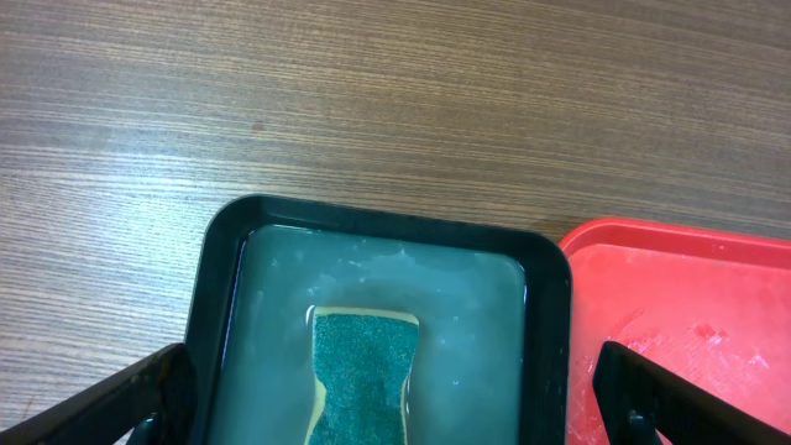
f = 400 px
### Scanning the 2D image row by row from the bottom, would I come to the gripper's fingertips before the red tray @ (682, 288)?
yes

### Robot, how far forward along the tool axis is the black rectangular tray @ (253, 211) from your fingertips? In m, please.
0.126 m

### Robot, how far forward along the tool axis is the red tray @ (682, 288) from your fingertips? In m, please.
0.140 m

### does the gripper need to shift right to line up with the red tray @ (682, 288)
yes

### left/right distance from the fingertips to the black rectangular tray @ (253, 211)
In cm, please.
left by 7.6 cm

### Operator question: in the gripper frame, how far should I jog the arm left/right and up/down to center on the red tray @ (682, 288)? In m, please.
right by 0.184 m; down by 0.078 m

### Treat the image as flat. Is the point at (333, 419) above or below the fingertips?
below

